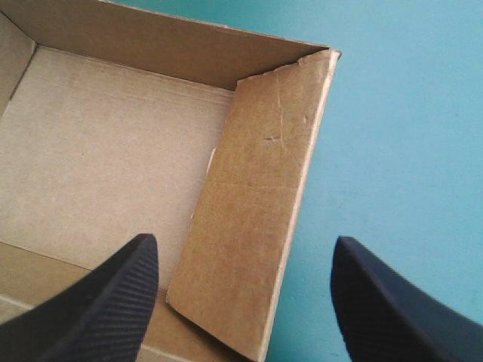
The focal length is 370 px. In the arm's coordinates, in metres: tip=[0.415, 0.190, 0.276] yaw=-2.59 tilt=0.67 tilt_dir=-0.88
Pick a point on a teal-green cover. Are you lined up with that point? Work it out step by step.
Teal-green cover: at (392, 151)
Going straight down, the gripper lands at: (257, 268)
Offset right in the image ≈ 0.108 m
Offset up in the image ≈ 0.101 m
Image right, in the arm's axes = (cos(yaw), sin(yaw)) = (cos(-2.59), sin(-2.59)) = (-0.852, -0.524)
Image up, in the arm's axes = (-sin(yaw), cos(yaw)) = (0.524, -0.852)
Move = offset right · image right + offset up · image up = 0.108 · (-0.852, -0.524) + 0.101 · (0.524, -0.852) = (-0.039, -0.143) m
Goal = tip + move = (0.415, 0.190) + (-0.039, -0.143) = (0.376, 0.047) m
Length of the move = √((-0.039)² + (-0.143)²) = 0.148 m
Lined up (within 0.02 m)? 0.148 ≥ 0.02, so no
